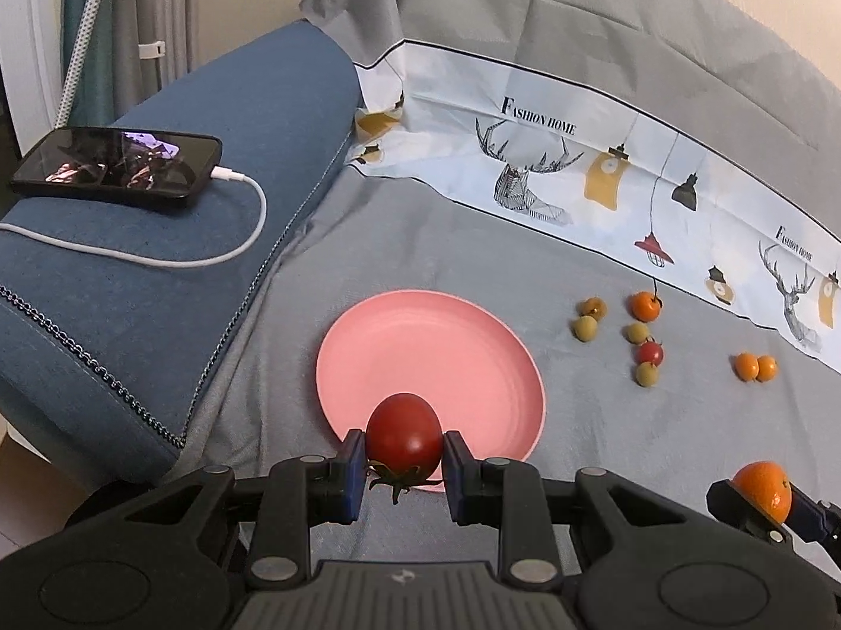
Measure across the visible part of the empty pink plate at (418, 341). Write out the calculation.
Physical size ≈ 20.1 cm
Edge pixels: (317, 355), (543, 386)
Apparent size = √((543 - 317)² + (386 - 355)²) = 228 px
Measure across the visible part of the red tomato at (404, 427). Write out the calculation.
Physical size ≈ 3.1 cm
Edge pixels: (404, 393), (404, 485)
Apparent size = 485 - 393 = 92 px
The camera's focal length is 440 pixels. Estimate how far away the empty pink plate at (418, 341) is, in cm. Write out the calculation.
Distance = focal length · physical size / apparent size = 440 · 20.1 / 228 = 38.8 cm
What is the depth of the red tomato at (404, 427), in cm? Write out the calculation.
Distance = focal length · physical size / apparent size = 440 · 3.1 / 92 = 14.8 cm
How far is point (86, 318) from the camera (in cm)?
19.4
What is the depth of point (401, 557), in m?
0.293
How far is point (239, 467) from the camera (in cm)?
29.2
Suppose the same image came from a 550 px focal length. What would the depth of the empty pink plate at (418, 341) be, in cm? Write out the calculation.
Distance = focal length · physical size / apparent size = 550 · 20.1 / 228 = 48.5 cm
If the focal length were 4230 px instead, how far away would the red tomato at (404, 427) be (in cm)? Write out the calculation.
Distance = focal length · physical size / apparent size = 4230 · 3.1 / 92 = 142.5 cm
